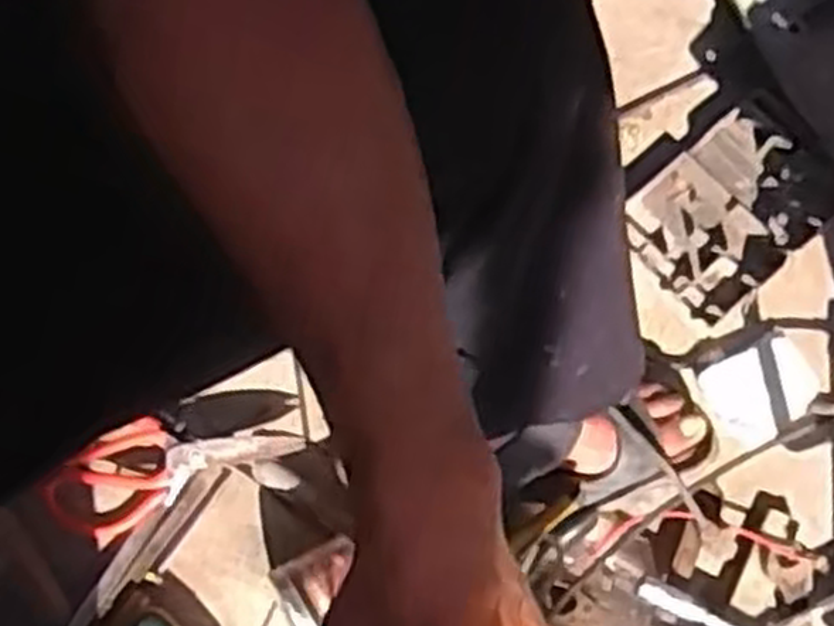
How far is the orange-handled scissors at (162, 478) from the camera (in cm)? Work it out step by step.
Opposite edges: (79, 533), (284, 432)
Real size parallel to the image plane ≈ 17.9 cm
Size in the image = √((284 − 79)² + (533 − 432)²) = 229 px
Focal length ≈ 1080 px
Distance = focal length × real size ÷ size in the image = 1080 × 17.9 ÷ 229 = 84.4 cm
